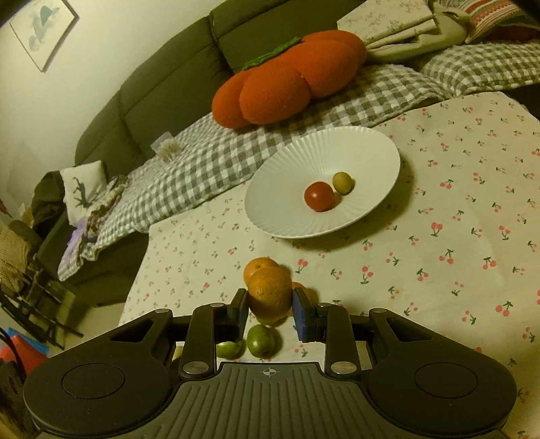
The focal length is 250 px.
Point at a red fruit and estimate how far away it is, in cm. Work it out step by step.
Pixel: (317, 196)
Edges: (312, 183), (326, 210)
Apparent size = sqrt((326 - 312)^2 + (210 - 183)^2) = 30 px
True size: about 3.5 cm
Depth = focal length * true size / apparent size = 250 * 3.5 / 30 = 29.2 cm
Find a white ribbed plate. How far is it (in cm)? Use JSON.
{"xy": [276, 208], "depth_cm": 32.5}
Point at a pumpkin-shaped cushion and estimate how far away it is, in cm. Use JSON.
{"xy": [274, 90], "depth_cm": 36.2}
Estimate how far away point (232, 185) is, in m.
0.461
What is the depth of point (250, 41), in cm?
70.3
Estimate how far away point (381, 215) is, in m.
0.256
